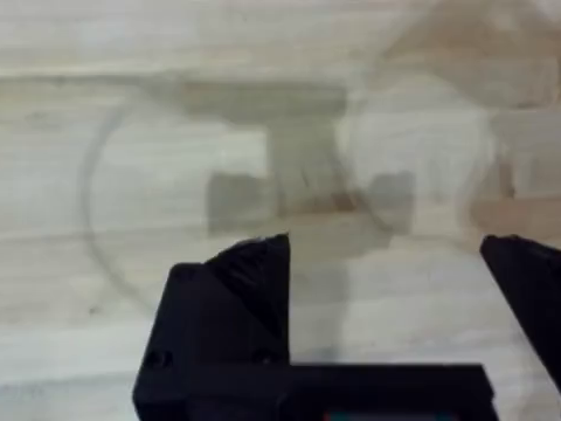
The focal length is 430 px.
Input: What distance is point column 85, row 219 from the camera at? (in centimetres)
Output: approximately 38.7 centimetres
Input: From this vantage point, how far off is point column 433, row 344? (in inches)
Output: approximately 17.2 inches
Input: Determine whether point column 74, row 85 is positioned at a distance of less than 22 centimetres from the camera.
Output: no
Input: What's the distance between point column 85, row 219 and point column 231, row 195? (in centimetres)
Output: approximately 13.2 centimetres
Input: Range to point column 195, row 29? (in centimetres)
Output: approximately 37.3 centimetres
